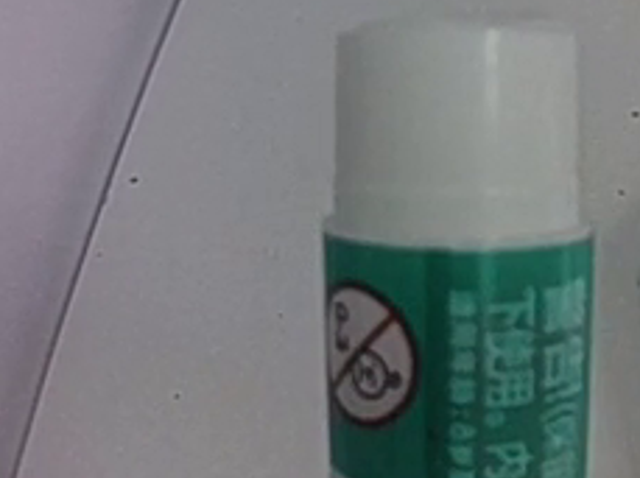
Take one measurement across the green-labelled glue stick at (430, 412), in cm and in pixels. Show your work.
Actual size: about 1.7 cm
Edges: (331, 412), (585, 412)
Size in the image = 585 - 331 = 254 px
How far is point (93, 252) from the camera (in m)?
0.557
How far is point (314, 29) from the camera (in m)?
0.525
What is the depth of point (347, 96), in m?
0.061
